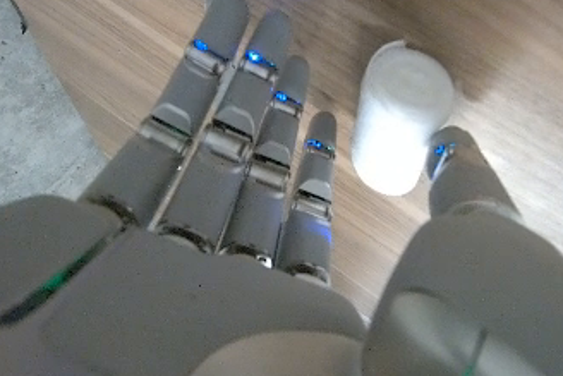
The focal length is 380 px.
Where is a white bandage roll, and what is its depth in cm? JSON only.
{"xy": [407, 90], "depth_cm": 13.2}
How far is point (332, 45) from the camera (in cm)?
16.8
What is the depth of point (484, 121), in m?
0.154
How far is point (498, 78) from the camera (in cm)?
13.7
